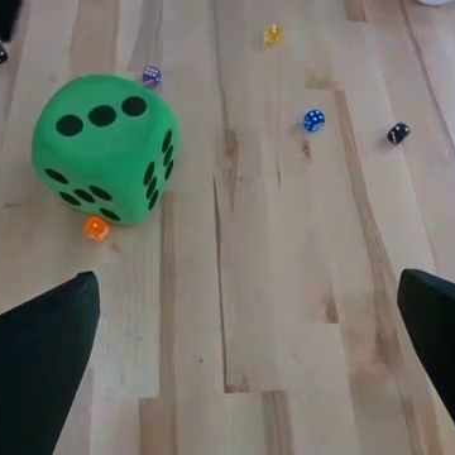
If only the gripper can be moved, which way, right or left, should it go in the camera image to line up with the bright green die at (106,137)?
Left.
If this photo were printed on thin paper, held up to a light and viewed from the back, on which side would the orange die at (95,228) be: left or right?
Right.
